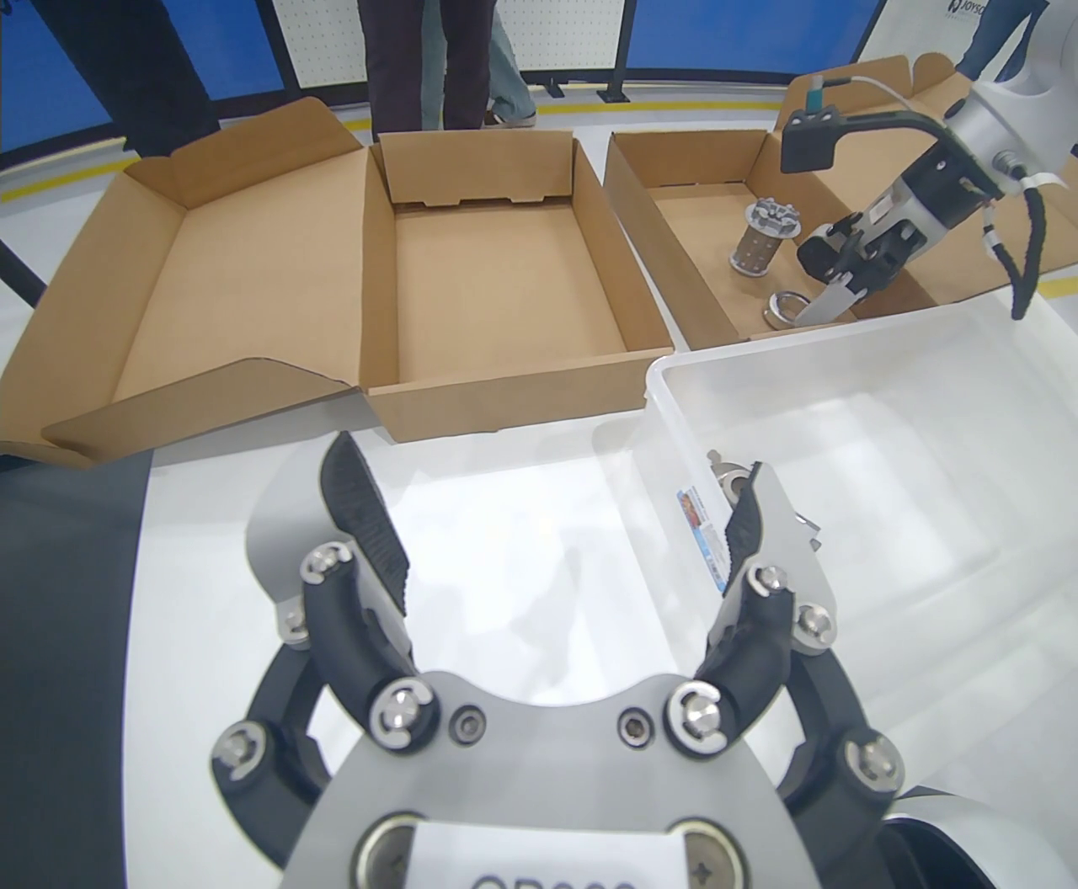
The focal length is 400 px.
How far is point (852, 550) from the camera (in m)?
0.290
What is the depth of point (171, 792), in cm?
21.3
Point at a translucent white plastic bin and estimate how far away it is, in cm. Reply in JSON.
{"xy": [922, 436], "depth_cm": 33.7}
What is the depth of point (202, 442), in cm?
31.0
